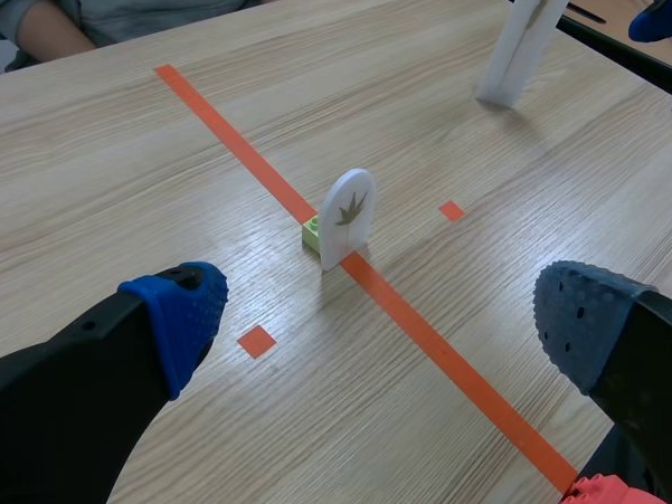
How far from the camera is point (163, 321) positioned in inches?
3.59

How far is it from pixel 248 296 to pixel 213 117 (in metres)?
0.207

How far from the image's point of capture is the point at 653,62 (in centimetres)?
61.8

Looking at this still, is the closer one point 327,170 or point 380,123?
point 327,170

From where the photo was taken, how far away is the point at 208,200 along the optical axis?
1.246 feet

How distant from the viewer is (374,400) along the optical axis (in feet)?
0.969

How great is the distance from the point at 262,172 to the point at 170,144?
9.1 centimetres

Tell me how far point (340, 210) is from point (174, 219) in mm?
148

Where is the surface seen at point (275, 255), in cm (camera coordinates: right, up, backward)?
(-4.8, -0.3, -35.4)

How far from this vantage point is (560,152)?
47.1 cm

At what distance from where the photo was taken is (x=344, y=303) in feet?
1.105

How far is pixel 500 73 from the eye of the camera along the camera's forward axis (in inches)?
19.20

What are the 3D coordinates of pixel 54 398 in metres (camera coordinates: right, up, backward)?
(-0.044, -0.023, -0.068)

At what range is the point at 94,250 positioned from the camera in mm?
339

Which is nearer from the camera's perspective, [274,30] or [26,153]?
[26,153]

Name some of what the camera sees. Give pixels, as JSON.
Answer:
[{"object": "small green block", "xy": [311, 231]}]

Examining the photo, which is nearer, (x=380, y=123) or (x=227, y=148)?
(x=227, y=148)

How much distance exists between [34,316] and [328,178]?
0.835ft
